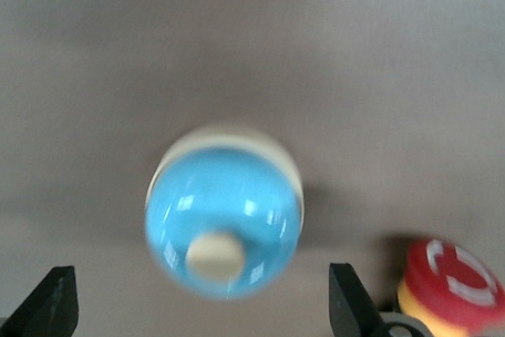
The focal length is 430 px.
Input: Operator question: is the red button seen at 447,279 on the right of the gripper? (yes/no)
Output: Yes
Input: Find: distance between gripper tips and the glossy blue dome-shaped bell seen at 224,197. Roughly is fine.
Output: 0.04 meters
